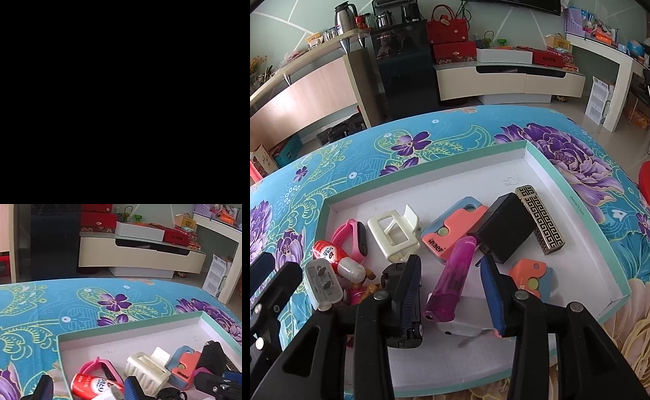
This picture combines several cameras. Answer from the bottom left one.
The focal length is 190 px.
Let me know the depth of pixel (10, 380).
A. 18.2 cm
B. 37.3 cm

A. 18.2 cm

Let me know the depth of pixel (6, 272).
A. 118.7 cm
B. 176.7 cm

A. 118.7 cm

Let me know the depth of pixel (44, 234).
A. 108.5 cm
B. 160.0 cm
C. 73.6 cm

A. 108.5 cm

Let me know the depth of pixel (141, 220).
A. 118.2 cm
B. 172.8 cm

B. 172.8 cm

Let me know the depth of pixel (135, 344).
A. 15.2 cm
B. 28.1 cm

B. 28.1 cm

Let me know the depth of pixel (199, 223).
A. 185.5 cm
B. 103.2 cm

A. 185.5 cm

